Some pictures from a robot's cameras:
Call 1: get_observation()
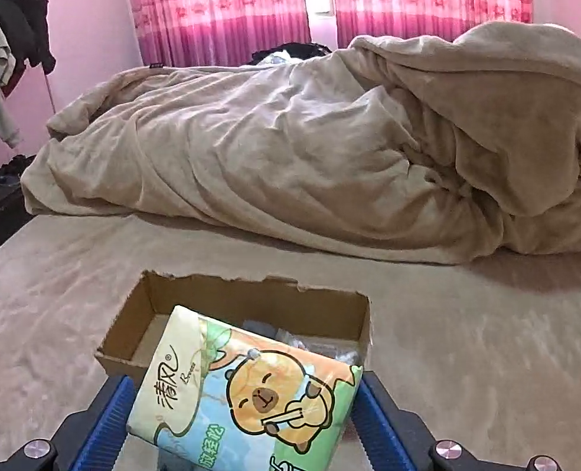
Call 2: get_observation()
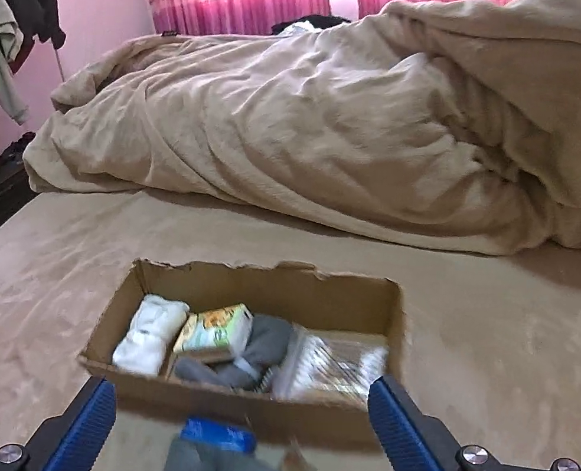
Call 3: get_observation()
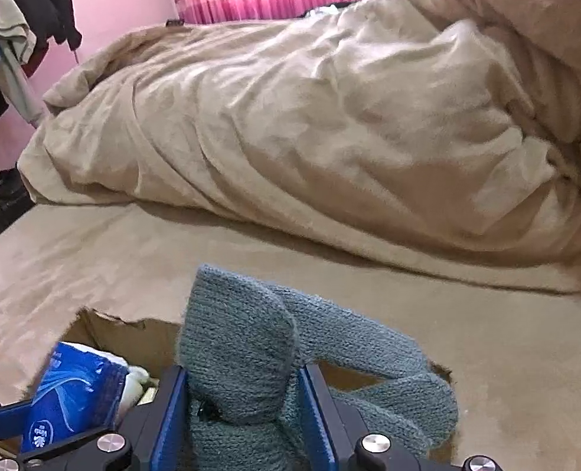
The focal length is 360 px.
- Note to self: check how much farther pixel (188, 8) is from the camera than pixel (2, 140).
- 105.5 cm.
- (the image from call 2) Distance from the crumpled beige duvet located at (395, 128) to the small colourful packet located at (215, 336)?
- 30.1 cm.
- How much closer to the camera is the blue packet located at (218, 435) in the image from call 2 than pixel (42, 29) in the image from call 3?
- 89.5 cm.
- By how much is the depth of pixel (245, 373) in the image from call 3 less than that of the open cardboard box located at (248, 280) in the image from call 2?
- 21.3 cm.
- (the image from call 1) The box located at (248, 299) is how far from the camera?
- 38.4 cm.
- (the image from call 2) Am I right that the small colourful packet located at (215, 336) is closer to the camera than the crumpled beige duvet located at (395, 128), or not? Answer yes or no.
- Yes.
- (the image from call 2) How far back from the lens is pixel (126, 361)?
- 27.6 cm.
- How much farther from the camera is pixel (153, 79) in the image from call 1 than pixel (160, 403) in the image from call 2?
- 56.0 cm.
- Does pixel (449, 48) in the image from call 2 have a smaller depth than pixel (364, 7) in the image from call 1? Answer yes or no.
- Yes.
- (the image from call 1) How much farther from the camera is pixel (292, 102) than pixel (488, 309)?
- 15.0 cm.
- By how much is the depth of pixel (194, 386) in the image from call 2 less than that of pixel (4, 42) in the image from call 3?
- 77.7 cm.
